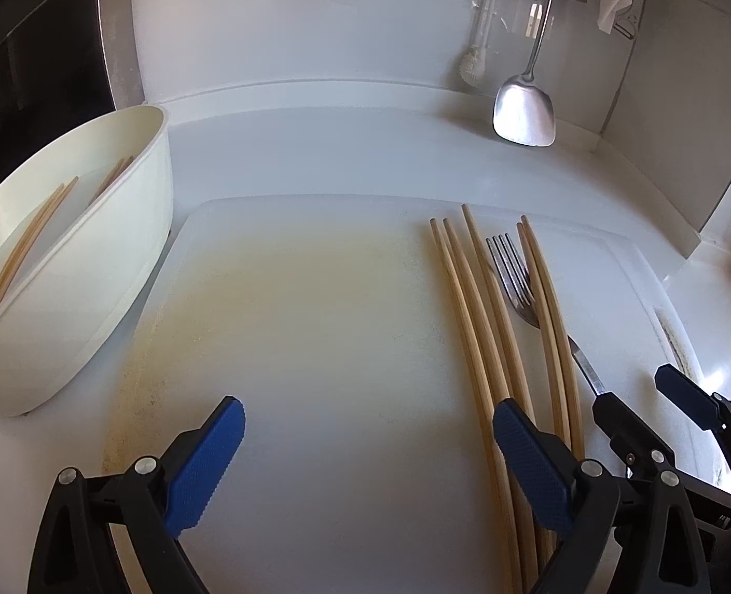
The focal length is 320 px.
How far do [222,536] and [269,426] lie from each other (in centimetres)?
5.1

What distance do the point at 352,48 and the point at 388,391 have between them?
41.0cm

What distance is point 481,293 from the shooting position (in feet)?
0.523

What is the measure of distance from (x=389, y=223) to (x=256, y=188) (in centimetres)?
11.3

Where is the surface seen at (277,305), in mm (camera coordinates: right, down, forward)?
(-43, 4, 153)

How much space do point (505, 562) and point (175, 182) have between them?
0.346m

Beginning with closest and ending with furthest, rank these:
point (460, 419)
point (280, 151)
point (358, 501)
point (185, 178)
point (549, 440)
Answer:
point (549, 440) < point (358, 501) < point (460, 419) < point (185, 178) < point (280, 151)

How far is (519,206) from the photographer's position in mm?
247

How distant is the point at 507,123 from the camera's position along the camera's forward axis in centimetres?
32.8

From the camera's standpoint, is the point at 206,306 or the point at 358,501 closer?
the point at 358,501

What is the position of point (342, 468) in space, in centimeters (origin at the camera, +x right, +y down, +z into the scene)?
(-0.9, 6.4, 10.7)

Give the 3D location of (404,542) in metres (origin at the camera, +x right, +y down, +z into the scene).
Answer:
(0.014, 0.089, 0.090)

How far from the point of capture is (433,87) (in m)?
0.362

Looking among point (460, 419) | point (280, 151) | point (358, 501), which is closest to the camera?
point (358, 501)

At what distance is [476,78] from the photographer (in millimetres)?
338

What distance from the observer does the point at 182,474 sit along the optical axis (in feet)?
0.201

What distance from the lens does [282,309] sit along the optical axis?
0.151m

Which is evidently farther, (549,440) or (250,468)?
(250,468)

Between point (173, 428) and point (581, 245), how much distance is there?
0.290 m

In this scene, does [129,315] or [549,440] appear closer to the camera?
[549,440]

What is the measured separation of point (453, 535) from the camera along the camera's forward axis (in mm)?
91

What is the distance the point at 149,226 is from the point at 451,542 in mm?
212

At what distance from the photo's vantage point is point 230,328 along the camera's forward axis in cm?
14.2
